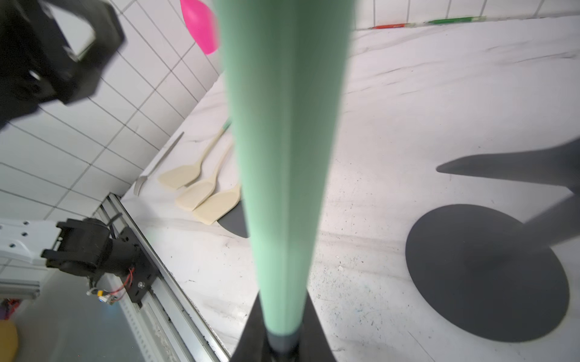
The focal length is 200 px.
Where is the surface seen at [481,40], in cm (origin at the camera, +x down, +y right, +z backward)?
(-23.7, 36.1, -36.6)

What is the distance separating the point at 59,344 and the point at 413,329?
697 millimetres

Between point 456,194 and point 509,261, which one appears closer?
point 509,261

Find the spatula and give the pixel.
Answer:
[282, 157]

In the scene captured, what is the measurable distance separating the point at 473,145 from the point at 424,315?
0.763ft

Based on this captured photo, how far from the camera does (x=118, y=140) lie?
63.1cm

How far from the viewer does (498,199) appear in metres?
0.256

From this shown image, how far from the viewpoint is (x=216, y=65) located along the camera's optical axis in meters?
0.795

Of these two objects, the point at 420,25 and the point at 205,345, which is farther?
the point at 420,25

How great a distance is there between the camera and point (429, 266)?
25.2 cm

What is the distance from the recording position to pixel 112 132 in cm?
61.2

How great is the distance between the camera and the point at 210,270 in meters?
0.379

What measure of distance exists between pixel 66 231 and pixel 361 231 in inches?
19.77

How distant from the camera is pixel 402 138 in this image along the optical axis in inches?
13.51

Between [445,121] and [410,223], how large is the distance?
17.4 centimetres

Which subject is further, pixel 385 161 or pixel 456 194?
pixel 385 161

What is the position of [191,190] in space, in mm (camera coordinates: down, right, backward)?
(20, -212, -478)

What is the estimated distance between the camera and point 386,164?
0.334m
